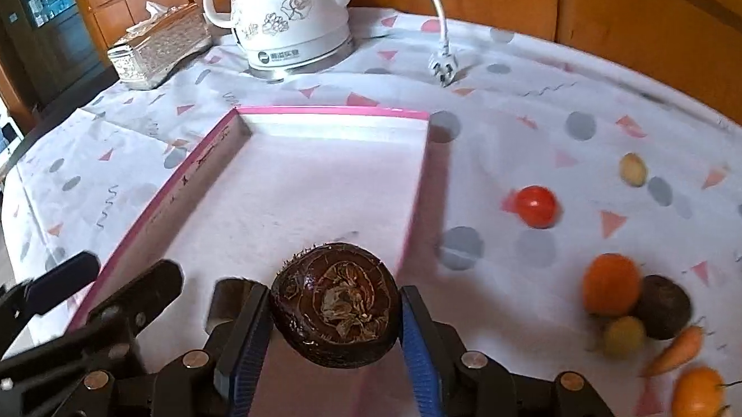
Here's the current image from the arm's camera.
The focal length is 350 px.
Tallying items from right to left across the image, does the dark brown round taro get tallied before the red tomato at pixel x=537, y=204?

No.

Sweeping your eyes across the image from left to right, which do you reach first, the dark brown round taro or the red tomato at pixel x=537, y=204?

The dark brown round taro.

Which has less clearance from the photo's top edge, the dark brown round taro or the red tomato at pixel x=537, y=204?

The red tomato.

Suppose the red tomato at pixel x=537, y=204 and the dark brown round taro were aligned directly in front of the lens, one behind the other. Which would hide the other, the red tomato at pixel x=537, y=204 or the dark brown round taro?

The dark brown round taro.

